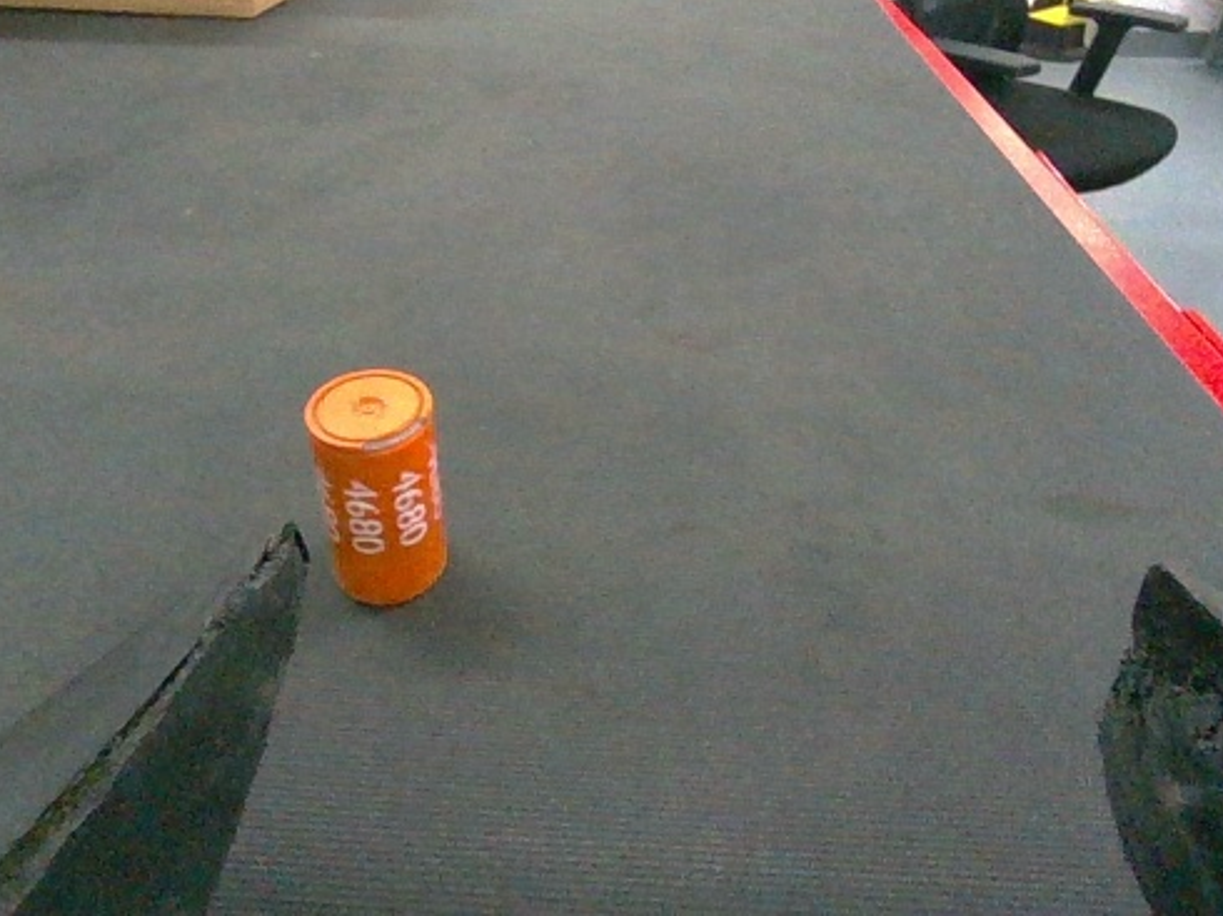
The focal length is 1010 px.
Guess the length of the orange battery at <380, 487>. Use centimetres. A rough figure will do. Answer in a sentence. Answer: At its longest, the orange battery at <380, 487> measures roughly 9 cm.
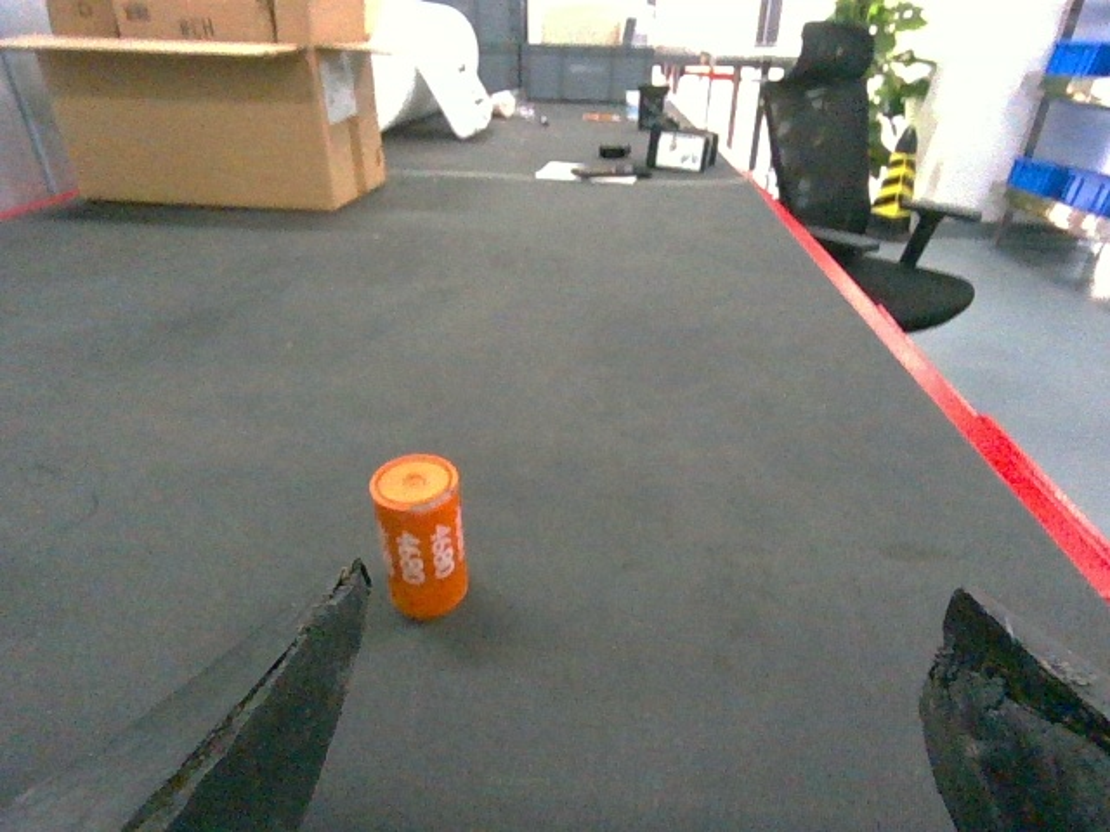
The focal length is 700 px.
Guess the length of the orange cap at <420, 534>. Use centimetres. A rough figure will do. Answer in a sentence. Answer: At its longest, the orange cap at <420, 534> measures roughly 9 cm.
